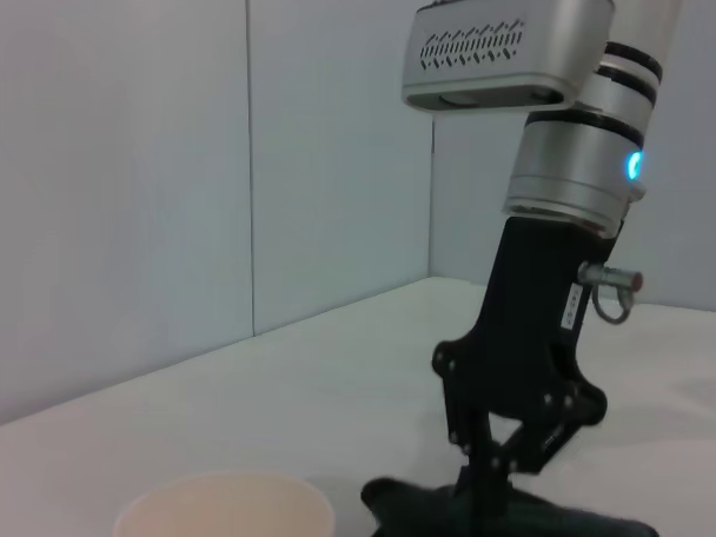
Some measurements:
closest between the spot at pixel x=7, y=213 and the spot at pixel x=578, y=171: the spot at pixel x=578, y=171
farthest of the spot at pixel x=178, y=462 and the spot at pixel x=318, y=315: the spot at pixel x=318, y=315
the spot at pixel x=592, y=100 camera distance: 313 mm
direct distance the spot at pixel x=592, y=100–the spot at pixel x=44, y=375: 444 mm
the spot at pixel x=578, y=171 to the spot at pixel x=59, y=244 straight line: 400 mm
